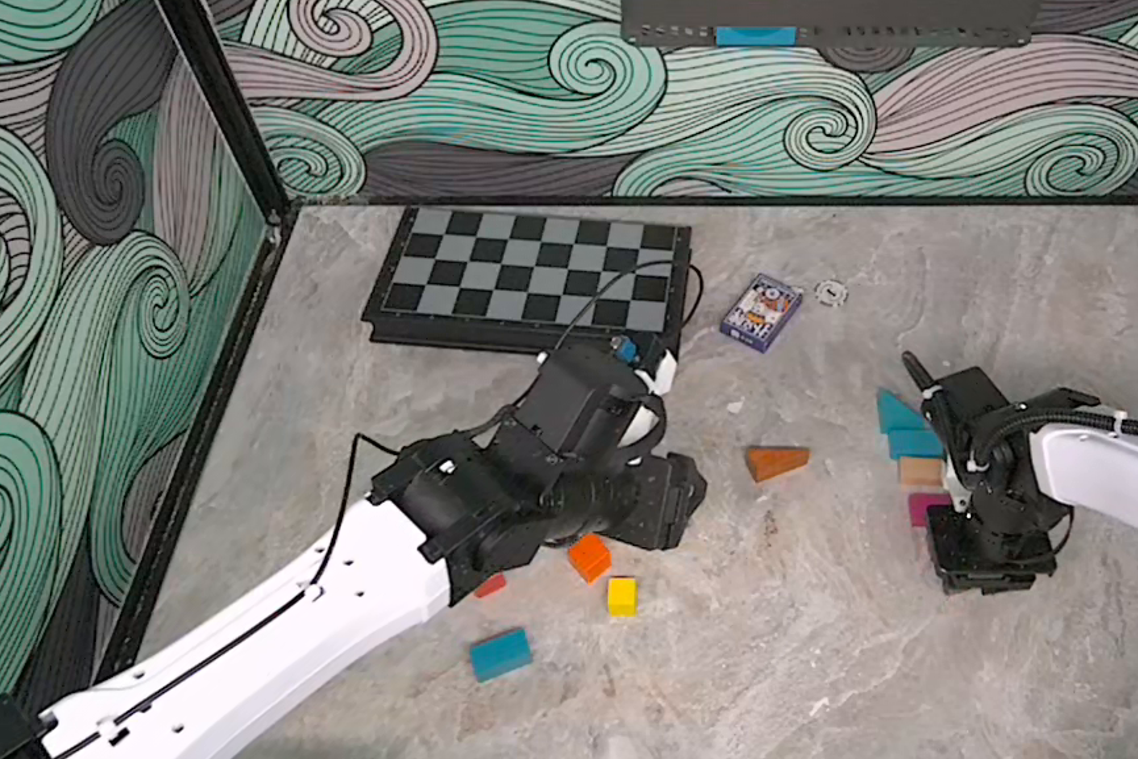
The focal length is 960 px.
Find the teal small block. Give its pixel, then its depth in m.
(507, 651), 0.871 m
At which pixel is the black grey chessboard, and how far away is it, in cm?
(457, 278), 110.7 cm
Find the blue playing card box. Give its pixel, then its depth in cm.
(763, 313), 109.7 cm
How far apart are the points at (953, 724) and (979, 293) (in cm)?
49.5
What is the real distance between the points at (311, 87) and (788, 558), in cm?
79.1
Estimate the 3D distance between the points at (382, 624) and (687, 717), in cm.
42.9
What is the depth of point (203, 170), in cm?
111.3
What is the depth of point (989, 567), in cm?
81.1
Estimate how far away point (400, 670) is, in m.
0.861
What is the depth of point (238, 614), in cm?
46.2
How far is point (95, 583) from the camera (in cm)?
91.2
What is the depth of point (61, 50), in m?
0.860
